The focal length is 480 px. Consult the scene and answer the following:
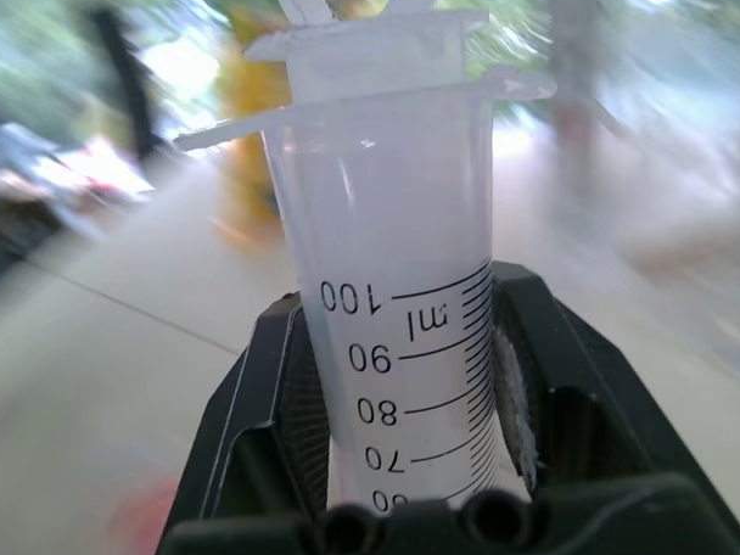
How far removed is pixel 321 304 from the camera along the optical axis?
0.076 metres

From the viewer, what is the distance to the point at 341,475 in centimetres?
9.0

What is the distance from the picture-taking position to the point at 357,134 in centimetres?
6.6

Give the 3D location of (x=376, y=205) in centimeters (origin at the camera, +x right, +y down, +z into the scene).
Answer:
(0.1, -1.0, 6.9)

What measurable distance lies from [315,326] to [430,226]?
2.5cm

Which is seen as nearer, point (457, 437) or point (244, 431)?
point (244, 431)

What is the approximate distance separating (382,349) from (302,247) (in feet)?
0.067

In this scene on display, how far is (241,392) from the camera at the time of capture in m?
0.065

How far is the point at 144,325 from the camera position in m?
0.408

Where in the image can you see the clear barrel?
[393, 335]

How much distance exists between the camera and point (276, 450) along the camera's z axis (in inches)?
2.40

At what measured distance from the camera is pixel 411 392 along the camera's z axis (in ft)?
0.257

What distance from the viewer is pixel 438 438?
82mm

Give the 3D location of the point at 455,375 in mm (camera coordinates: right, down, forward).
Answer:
(14, 16, 79)

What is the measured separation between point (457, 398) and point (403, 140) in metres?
0.043

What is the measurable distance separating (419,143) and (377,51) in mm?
14
